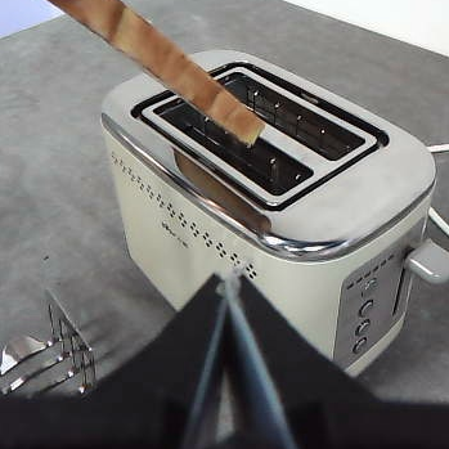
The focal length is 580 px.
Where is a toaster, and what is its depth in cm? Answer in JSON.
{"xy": [238, 241], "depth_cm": 35.0}
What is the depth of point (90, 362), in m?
0.473
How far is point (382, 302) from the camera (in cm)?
40.2
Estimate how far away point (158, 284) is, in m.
0.499
